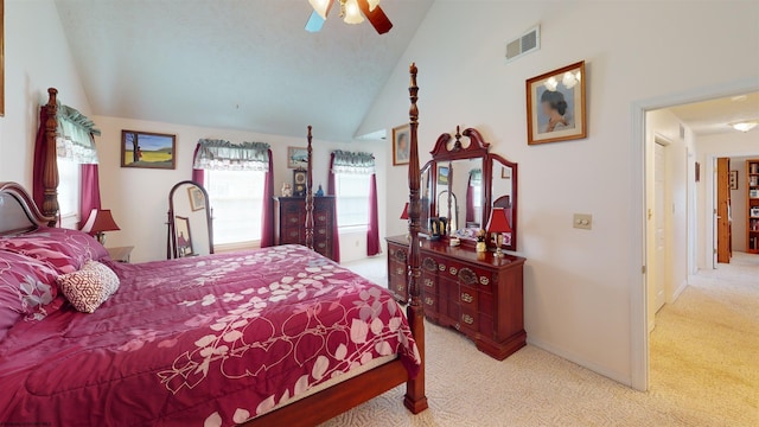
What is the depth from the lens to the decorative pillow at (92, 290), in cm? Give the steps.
Opposite edges: (69, 302), (109, 267)
True size across the view ≈ 27.5 cm
Size in the image = √((109 − 69)² + (302 − 267)²) = 53 px
Focal length ≈ 300 px
Depth = focal length × true size ÷ size in the image = 300 × 27.5 ÷ 53 = 155.7 cm
